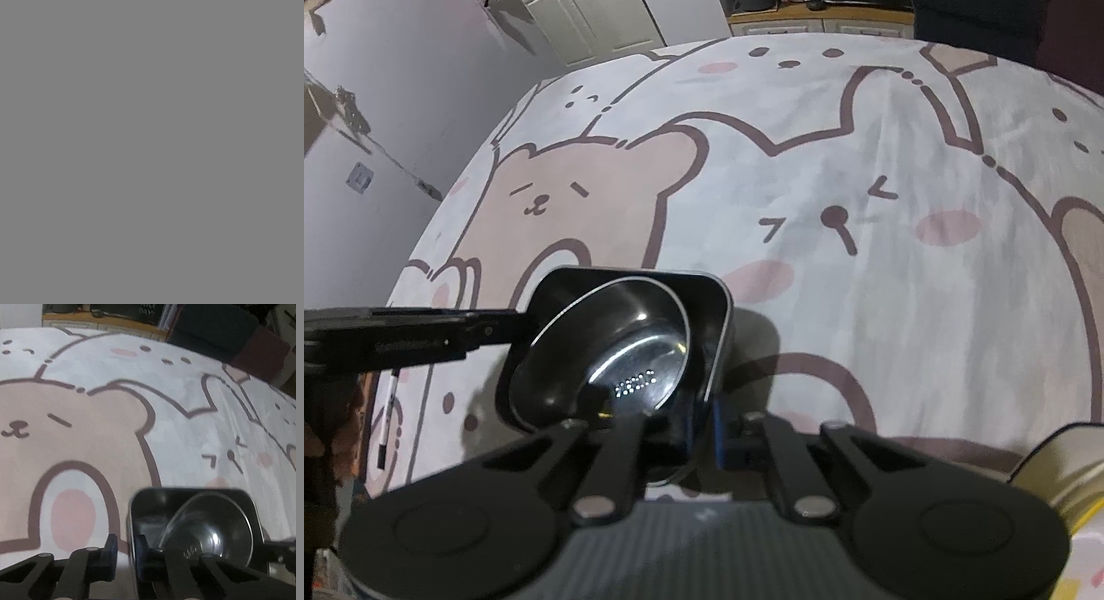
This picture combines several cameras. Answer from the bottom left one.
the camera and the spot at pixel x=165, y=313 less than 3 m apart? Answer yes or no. Yes.
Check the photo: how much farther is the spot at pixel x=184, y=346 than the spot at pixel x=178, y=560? Approximately 0.996 m.
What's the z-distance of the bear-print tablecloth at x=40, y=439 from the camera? Approximately 0.228 m.
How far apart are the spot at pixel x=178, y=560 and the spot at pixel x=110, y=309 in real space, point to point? Approximately 2.097 m.
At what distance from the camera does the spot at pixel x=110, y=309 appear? Approximately 1.652 m.
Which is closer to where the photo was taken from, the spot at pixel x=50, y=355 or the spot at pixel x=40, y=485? The spot at pixel x=40, y=485.
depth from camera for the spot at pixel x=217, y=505 Approximately 0.196 m.
